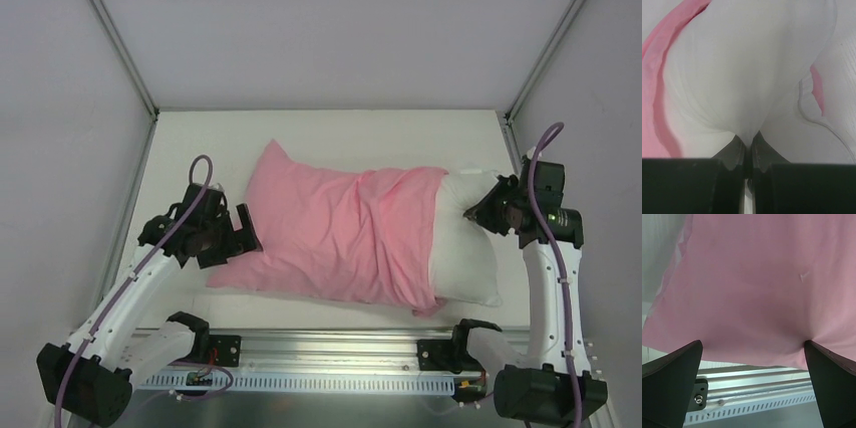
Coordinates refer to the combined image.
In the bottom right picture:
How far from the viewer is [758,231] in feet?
0.46

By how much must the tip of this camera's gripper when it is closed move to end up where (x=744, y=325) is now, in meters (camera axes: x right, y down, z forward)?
(-0.006, -0.016, 0.017)

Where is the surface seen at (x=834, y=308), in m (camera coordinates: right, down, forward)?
(0.082, -0.012, 0.167)

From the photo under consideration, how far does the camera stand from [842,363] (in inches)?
3.66

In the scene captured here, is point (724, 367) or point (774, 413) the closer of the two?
point (724, 367)

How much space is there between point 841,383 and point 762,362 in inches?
4.15

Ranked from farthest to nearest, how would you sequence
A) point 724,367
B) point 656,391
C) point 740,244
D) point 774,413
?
point 774,413 > point 724,367 > point 740,244 > point 656,391

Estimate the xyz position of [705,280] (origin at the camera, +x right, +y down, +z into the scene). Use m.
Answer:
(-0.038, -0.035, 0.153)

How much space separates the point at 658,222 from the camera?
0.19 meters

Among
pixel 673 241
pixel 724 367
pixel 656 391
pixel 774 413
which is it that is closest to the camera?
pixel 656 391

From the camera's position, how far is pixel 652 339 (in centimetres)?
17.5

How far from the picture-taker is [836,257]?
5.91 inches

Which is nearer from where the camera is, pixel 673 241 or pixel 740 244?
pixel 740 244

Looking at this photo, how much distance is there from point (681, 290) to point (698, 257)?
3.3 cm

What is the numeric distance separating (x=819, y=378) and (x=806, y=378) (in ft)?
1.04

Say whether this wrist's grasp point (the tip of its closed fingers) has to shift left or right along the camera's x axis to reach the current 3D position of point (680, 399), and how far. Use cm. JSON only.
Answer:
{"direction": "left", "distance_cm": 4.4}

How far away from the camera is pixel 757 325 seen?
0.549 ft

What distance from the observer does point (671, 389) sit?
98 mm

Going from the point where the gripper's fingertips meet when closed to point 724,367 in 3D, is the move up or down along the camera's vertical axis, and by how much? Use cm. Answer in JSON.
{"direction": "down", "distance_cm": 6.3}

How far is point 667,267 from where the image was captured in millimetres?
213

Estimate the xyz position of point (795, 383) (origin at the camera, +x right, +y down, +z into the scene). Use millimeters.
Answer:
(108, 145, 401)

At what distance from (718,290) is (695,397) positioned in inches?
9.62

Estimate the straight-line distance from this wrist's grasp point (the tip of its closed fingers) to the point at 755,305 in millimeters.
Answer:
35

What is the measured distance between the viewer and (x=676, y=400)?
104mm

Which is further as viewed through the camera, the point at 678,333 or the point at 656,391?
the point at 678,333

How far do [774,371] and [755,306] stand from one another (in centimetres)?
23.5
